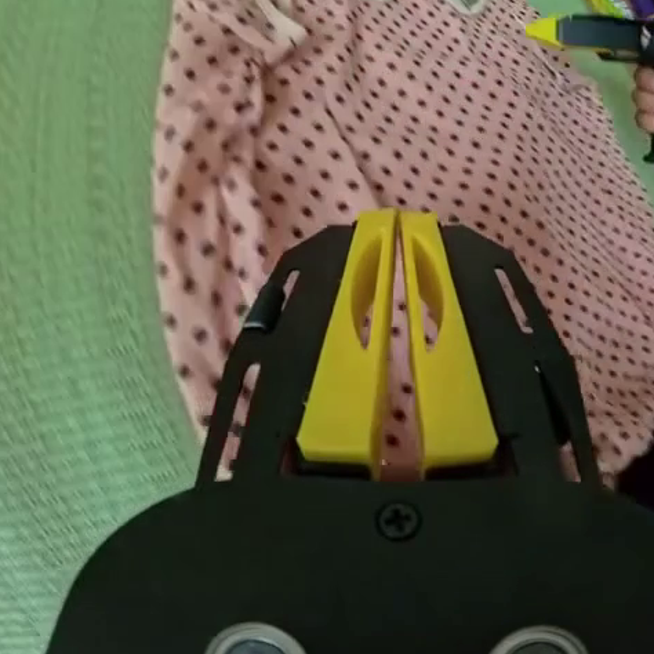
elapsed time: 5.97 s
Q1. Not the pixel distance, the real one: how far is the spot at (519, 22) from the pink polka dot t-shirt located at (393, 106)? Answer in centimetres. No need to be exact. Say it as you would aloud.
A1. Twenty-six centimetres.

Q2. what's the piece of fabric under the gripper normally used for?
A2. wearing as clothing

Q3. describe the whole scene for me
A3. A black gripper with two yellow fingers is held over a spotted garment spread on a green woven-looking surface. At the top right, a hand is next to another black tool with a yellow tip.

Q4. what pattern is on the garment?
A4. It has dark polka dots on a pink background.

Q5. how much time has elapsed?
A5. 5.97 s

